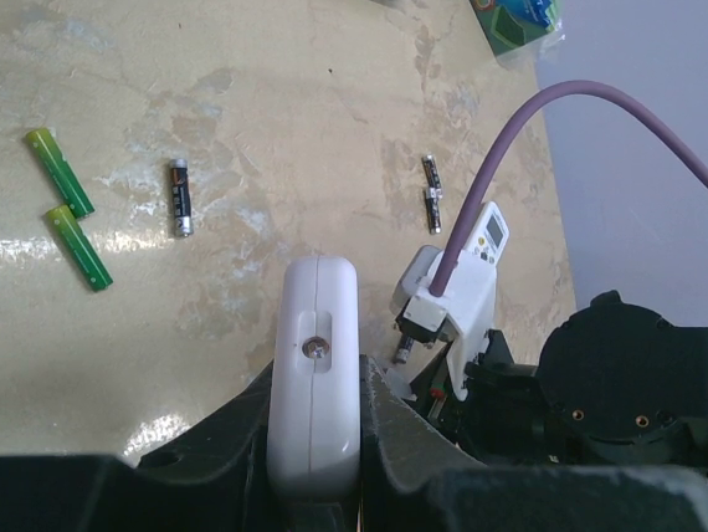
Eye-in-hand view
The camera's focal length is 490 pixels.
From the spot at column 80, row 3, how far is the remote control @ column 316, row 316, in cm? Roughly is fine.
Approximately 25 cm.
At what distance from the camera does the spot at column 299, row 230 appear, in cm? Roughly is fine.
Approximately 34 cm.
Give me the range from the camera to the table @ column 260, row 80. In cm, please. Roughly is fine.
Approximately 33 cm.
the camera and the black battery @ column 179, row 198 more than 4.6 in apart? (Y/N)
Y.
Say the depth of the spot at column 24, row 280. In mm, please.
Approximately 219 mm.
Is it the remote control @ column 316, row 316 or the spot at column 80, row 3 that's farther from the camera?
The spot at column 80, row 3.
